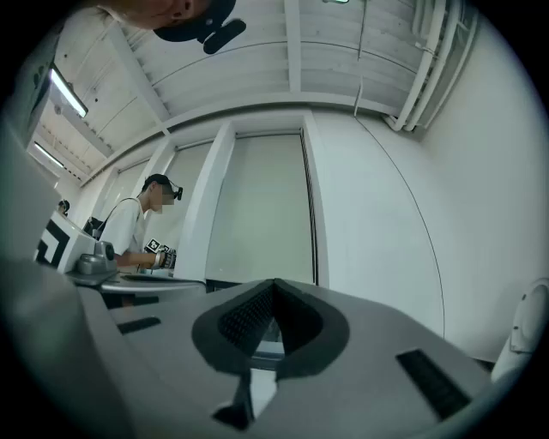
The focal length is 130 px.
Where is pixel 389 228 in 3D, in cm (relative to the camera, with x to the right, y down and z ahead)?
(67.3, 6.2, 61.1)

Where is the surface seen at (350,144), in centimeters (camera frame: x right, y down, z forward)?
(62.1, -60.5, 89.4)

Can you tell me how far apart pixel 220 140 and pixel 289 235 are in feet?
3.362

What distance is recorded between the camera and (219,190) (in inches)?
39.57

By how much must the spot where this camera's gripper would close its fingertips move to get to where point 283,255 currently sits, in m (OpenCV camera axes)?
(0.062, 0.181, 0.689)

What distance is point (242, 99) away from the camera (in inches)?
39.53

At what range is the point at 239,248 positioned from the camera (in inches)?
32.71

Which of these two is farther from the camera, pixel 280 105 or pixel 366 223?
pixel 280 105

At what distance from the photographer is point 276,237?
33.20 inches

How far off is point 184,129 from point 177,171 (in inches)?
22.84

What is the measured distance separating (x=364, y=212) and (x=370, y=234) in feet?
0.438

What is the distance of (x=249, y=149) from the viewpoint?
47.15 inches

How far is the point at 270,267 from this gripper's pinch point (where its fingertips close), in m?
0.712

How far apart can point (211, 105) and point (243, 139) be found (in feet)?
1.681

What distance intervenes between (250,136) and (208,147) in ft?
1.667

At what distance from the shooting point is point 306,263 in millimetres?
767

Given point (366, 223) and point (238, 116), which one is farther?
point (238, 116)

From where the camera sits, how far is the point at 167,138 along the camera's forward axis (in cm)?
122.9

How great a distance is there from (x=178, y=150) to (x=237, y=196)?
49.66 inches

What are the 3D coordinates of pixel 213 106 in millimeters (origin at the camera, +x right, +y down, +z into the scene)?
(-643, -1163, 1030)

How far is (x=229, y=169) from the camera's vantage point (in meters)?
1.112

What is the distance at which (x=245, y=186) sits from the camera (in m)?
1.018

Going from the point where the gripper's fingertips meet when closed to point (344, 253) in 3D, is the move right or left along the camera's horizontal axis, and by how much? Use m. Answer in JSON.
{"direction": "right", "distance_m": 0.350}

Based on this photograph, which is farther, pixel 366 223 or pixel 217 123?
pixel 217 123

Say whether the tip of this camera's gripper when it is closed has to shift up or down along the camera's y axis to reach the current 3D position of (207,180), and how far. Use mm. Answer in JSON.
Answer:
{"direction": "up", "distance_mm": 319}
